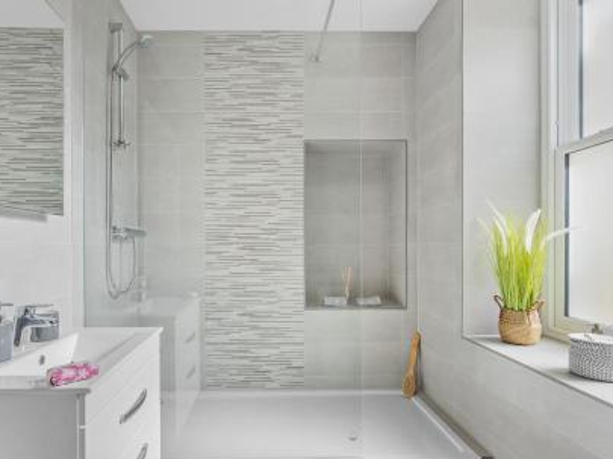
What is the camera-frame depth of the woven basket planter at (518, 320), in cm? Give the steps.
Opposite edges: (500, 297), (501, 340)
Physical size across the view: about 18.8 cm
Size in the image = sqrt((501 - 500)^2 + (340 - 297)^2) = 43 px
Focal length: about 440 px
Depth = focal length * physical size / size in the image = 440 * 18.8 / 43 = 192.4 cm
